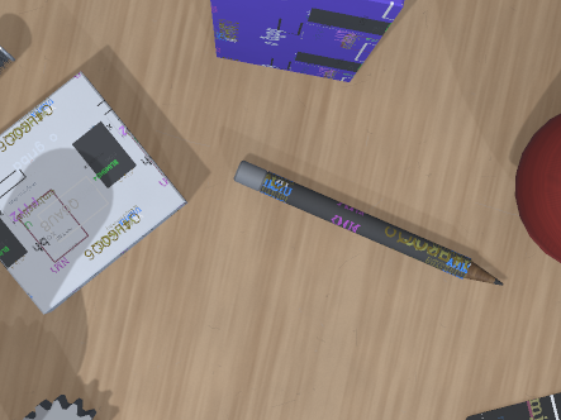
Input: Is the marker at x=361, y=223 more distant from the camera than 31 cm? (Y/N)
Output: Y
Input: Estimate depth: the spot at x=285, y=413. No need to be exact.
Output: 61 cm
Input: What's the camera's distance to the spot at x=550, y=232? No need to be exact.
Output: 56 cm
Input: From the camera, how far is the spot at x=148, y=161? No need to be exact.
Output: 58 cm
Input: Can you tell how far the spot at x=52, y=108 is from the camera? No need to be exact.
Output: 58 cm
